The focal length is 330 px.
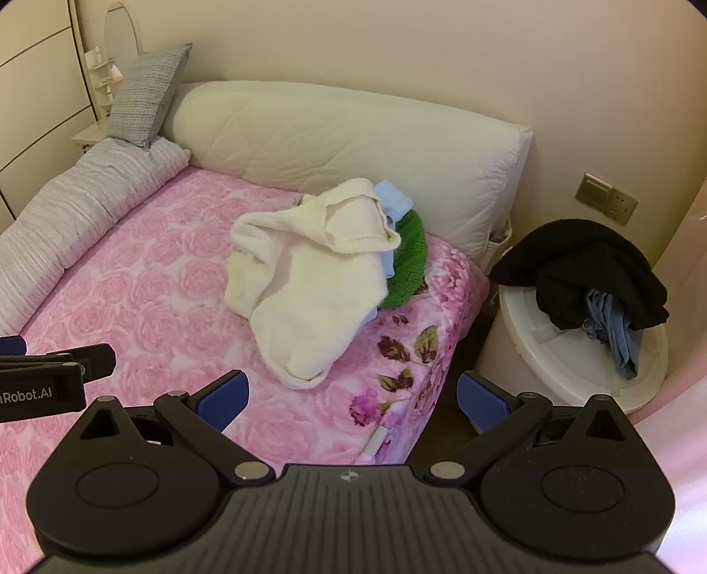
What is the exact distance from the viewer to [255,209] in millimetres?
777

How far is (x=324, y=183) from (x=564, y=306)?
58.1 centimetres

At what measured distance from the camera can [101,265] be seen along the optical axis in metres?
0.707

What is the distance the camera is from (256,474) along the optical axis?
0.182 feet

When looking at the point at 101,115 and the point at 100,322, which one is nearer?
the point at 100,322

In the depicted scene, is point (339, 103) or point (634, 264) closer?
point (634, 264)

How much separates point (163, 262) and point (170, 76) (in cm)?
61.1

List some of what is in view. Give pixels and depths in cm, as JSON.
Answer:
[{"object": "cream sweater", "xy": [309, 283], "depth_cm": 44.0}, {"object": "white tub", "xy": [575, 367], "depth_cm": 49.2}, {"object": "light blue garment", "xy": [393, 201], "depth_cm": 56.6}]

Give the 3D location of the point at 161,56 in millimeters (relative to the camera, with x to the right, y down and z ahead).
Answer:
(-596, -757, 698)

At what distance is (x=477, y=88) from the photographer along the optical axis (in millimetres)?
617

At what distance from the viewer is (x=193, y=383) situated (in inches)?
19.76

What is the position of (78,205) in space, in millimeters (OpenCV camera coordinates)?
(-818, -280, 710)

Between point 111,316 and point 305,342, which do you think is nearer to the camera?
point 305,342

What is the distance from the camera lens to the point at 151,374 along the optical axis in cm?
50.9

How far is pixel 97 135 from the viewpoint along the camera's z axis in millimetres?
1434

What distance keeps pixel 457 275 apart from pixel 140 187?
0.901 meters

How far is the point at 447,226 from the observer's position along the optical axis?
0.694m

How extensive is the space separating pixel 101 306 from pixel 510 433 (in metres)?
0.834
